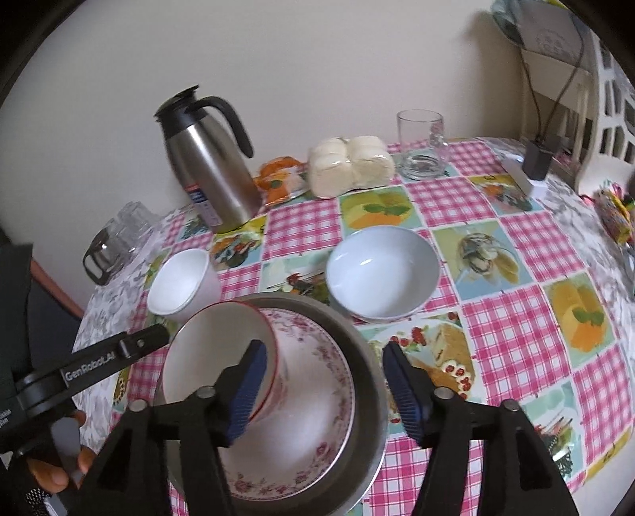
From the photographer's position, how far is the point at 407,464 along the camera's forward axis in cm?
14.8

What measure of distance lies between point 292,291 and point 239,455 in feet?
0.677

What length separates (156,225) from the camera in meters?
0.575

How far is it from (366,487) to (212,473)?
0.134 meters

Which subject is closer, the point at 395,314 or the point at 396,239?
the point at 395,314

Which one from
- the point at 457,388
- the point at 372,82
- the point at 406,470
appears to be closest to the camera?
the point at 406,470

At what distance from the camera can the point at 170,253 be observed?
0.469 metres

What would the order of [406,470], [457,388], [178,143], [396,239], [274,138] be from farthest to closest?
[274,138] > [178,143] > [396,239] > [457,388] > [406,470]

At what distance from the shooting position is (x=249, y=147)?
354 millimetres

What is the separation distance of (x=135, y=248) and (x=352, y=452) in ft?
2.101

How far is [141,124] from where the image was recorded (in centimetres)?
44.1

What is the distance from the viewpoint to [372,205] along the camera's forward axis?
37.8 cm

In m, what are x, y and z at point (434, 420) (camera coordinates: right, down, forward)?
(0.038, 0.052, 0.060)

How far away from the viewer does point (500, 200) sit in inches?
12.43

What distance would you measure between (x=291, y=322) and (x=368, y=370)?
8.8 cm

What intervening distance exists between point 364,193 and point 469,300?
9.72 inches

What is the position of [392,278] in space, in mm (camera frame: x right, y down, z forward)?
(84, 23, 267)

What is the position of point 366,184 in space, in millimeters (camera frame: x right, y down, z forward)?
(83, -128, 404)

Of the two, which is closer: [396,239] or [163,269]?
[396,239]

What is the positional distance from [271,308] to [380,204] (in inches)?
9.59

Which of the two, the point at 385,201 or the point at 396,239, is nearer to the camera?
the point at 396,239

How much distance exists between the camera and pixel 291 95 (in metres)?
0.455

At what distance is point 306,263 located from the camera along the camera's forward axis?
13.31 inches
